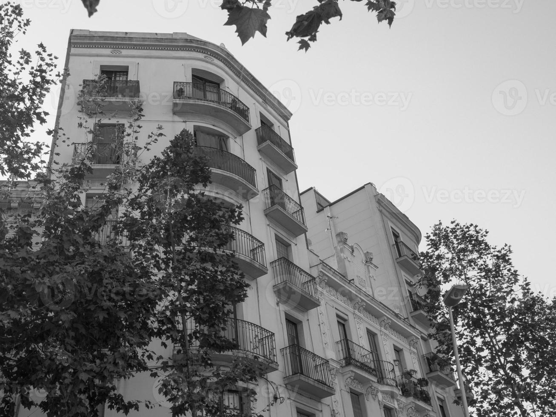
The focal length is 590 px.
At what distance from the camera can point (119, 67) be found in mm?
21297

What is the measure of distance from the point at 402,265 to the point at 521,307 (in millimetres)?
9428

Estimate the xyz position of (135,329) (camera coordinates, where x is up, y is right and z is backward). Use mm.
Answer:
(-2314, -2743, -11344)

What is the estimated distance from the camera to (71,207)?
14.2 m

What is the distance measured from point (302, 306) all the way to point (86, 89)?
9.55 metres

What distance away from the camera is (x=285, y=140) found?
25125 mm

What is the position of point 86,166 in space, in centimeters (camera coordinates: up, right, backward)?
(96, -436, -1342)

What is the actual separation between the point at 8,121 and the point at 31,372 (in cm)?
558

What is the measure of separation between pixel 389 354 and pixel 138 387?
12188mm

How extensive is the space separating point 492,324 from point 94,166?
47.2 ft

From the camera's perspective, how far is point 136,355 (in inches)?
440

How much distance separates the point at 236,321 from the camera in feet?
53.8

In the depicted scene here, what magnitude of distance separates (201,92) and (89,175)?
18.8 feet

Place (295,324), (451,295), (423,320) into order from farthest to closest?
(423,320) > (295,324) > (451,295)

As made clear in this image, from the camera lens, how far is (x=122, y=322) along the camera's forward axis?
11383 millimetres

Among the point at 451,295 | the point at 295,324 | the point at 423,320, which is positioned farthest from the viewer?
the point at 423,320

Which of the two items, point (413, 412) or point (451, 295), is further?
point (413, 412)

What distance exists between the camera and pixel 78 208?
1723cm

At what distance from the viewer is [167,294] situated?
11602 millimetres

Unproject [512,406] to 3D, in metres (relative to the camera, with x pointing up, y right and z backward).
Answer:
(-6.32, 7.50, -18.91)

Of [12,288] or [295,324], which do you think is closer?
[12,288]

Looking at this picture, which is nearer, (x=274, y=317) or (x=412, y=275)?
(x=274, y=317)

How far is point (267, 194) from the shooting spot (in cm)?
2128
